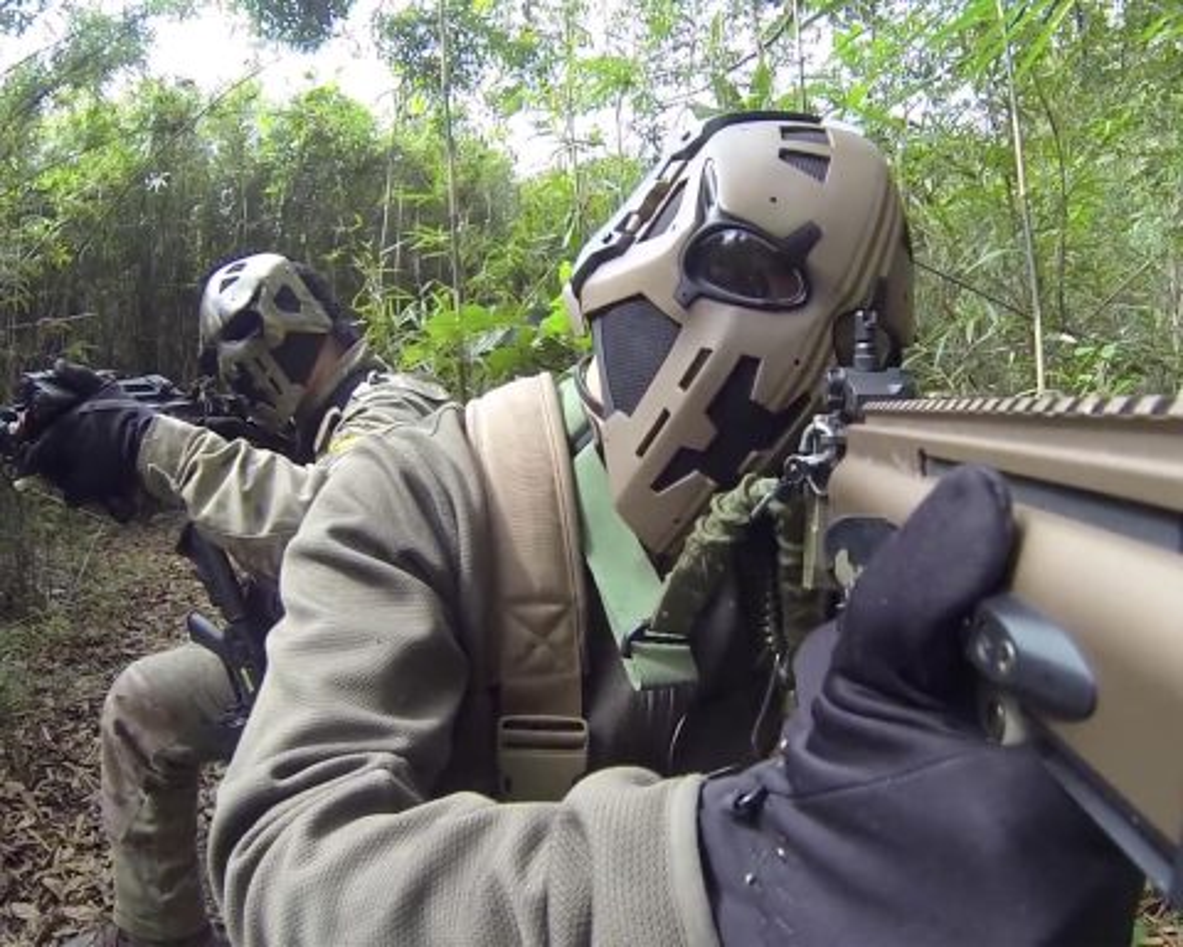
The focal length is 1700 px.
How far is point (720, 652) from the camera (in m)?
1.221
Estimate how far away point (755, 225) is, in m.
1.192
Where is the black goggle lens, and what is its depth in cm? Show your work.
Location: (745, 270)
Opposite edges: (691, 252), (807, 289)
Apparent size = √((807 − 691)² + (289 − 252)²) = 122 px
Real size ≈ 8.6 cm
Depth = focal length × real size / apparent size = 1700 × 8.6 / 122 = 119.8 cm
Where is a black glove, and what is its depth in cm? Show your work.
Location: (92, 442)
Opposite edges: (89, 501), (92, 371)
Apparent size = √((92 − 89)² + (501 − 371)²) = 130 px
Real size ≈ 17.0 cm
Depth = focal length × real size / apparent size = 1700 × 17.0 / 130 = 222.3 cm
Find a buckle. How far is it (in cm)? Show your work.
Location: (540, 755)
Opposite edges: (501, 783), (585, 726)
Apparent size = √((585 − 501)² + (783 − 726)²) = 102 px
Real size ≈ 7.0 cm
Depth = focal length × real size / apparent size = 1700 × 7.0 / 102 = 116.7 cm
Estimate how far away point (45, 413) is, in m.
2.230
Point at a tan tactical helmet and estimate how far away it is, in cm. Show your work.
Location: (733, 304)
Opposite edges: (619, 511), (831, 127)
Apparent size = √((831 − 619)² + (511 − 127)²) = 439 px
Real size ≈ 31.1 cm
Depth = focal length × real size / apparent size = 1700 × 31.1 / 439 = 120.4 cm
